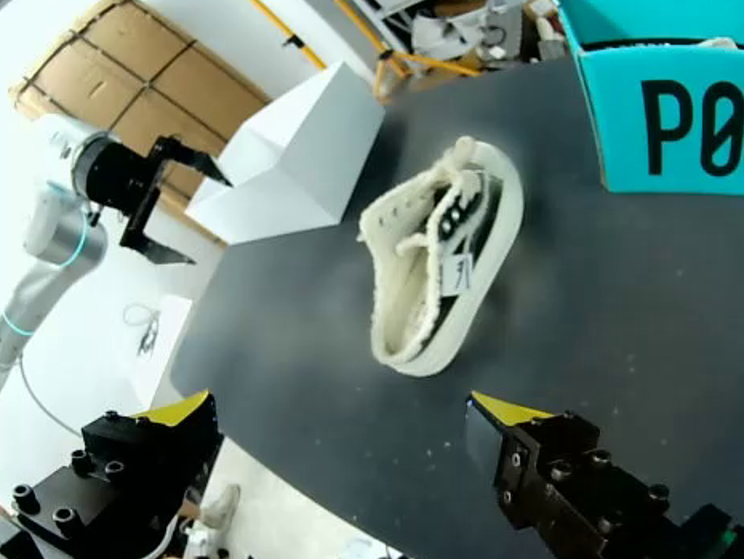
> The white box at pixel (293, 164) is how far from the camera? (Unit: millimeters) A rough figure will do.
Around 461 millimeters.
> 300 millimeters: is the shoe at pixel (439, 236) wider than that? (Y/N)
N
> Estimate the camera's range to the shoe at pixel (439, 236). (Unit: millimeters) A rough figure will do.
Looks like 264 millimeters.
